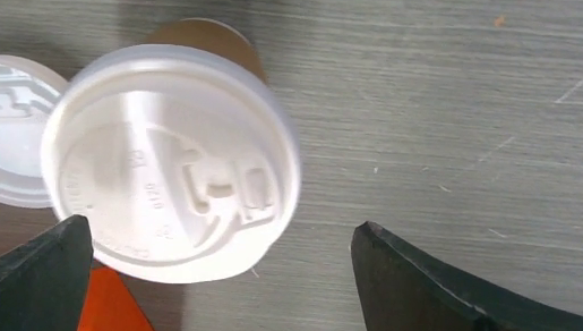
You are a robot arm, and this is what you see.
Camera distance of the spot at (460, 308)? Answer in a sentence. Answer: From the viewpoint of this photo, the spot at (460, 308) is 8.5 centimeters away.
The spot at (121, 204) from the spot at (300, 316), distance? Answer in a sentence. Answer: From the spot at (121, 204) to the spot at (300, 316) it is 21.5 centimeters.
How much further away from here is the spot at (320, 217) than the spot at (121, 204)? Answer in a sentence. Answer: The depth of the spot at (320, 217) exceeds that of the spot at (121, 204) by 13.9 centimeters.
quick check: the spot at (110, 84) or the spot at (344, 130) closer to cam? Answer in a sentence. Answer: Out of the spot at (110, 84) and the spot at (344, 130), closest to the camera is the spot at (110, 84).
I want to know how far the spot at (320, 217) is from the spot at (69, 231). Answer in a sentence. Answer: The 3D distance between the spot at (320, 217) and the spot at (69, 231) comes to 18.5 centimeters.
